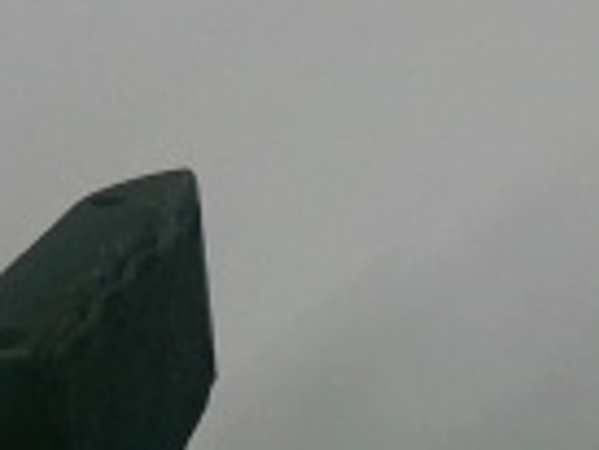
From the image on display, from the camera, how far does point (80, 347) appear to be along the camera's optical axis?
0.079 m

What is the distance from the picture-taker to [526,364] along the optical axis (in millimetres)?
147

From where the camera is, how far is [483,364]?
150 mm

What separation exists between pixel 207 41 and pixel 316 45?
0.026m

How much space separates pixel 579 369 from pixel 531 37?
0.081m

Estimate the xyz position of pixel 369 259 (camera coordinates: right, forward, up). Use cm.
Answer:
(1.3, 17.0, -0.6)

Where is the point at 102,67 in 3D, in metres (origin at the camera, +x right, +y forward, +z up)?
(-0.043, 0.226, 0.035)

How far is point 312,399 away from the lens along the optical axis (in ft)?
0.506

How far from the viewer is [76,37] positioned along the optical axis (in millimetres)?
236

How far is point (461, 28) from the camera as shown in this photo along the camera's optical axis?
0.204 metres

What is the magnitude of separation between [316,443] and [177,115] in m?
0.087

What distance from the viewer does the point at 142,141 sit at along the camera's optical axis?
0.205 metres

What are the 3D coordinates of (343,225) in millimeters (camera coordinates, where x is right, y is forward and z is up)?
(9, 176, 0)

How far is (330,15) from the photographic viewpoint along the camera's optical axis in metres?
0.217

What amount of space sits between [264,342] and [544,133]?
0.217 feet

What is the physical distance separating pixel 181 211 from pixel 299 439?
0.200 ft

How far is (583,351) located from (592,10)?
0.085m

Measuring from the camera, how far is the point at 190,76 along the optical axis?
8.50 inches
